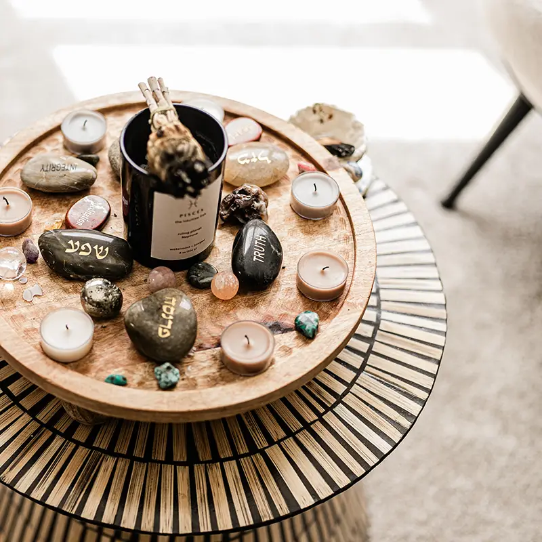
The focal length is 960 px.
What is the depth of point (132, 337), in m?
0.688
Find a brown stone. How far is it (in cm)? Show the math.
Position in the image: (255, 164)
Edges: (225, 167), (288, 160)
Apparent size = sqrt((288 - 225)^2 + (167 - 160)^2) = 63 px
Physical size ≈ 5.3 cm
Distance from the camera = focal length * physical size / apparent size = 960 * 5.3 / 63 = 80.8 cm
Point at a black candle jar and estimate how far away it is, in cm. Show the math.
Position in the image: (162, 211)
Edges: (167, 266), (176, 103)
Apparent size = sqrt((176 - 167)^2 + (266 - 103)^2) = 163 px
Physical size ≈ 11.8 cm
Distance from the camera = focal length * physical size / apparent size = 960 * 11.8 / 163 = 69.5 cm
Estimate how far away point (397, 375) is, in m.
0.784
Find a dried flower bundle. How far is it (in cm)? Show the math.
Position in the image: (173, 145)
Edges: (148, 78), (192, 196)
Apparent size = sqrt((192 - 148)^2 + (196 - 78)^2) = 126 px
Physical size ≈ 8.2 cm
Distance from the camera = focal length * physical size / apparent size = 960 * 8.2 / 126 = 62.5 cm
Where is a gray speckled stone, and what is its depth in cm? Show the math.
Position in the image: (162, 325)
Edges: (124, 319), (197, 330)
Apparent size = sqrt((197 - 124)^2 + (330 - 319)^2) = 74 px
Physical size ≈ 5.3 cm
Distance from the camera = focal length * physical size / apparent size = 960 * 5.3 / 74 = 68.8 cm
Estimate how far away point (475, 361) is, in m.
1.060
